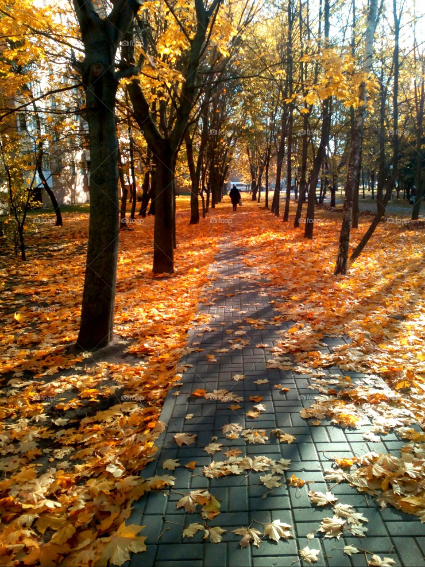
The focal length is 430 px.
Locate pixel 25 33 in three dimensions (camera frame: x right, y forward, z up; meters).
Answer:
(-2.98, 6.86, 3.99)

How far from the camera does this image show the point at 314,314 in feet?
22.4

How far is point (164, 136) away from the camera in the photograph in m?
11.2

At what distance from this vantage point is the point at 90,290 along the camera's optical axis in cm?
588

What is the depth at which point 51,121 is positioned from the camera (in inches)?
443

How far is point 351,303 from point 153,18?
10.3 metres

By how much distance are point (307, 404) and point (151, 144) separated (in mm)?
7434

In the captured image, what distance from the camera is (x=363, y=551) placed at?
2.50 meters

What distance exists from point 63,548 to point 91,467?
2.91ft

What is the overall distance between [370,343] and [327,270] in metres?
4.88

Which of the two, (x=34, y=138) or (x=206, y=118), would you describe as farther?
(x=206, y=118)

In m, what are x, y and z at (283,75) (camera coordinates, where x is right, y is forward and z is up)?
(3.06, 18.53, 8.94)

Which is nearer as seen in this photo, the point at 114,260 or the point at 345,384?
the point at 345,384

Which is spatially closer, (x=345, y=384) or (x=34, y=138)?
(x=345, y=384)

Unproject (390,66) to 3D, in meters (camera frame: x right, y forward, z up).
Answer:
(5.55, 13.38, 6.76)

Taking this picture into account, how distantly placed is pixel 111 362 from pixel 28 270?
771cm

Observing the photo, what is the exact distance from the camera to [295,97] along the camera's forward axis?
8719 mm

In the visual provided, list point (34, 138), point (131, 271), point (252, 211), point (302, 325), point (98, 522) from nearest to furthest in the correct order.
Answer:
point (98, 522) → point (302, 325) → point (131, 271) → point (34, 138) → point (252, 211)

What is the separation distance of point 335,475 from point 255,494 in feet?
2.02

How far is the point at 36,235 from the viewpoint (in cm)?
1891

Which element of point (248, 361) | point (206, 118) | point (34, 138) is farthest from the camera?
point (206, 118)

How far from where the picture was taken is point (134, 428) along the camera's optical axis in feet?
13.4

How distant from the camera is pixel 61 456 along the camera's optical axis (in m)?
3.70
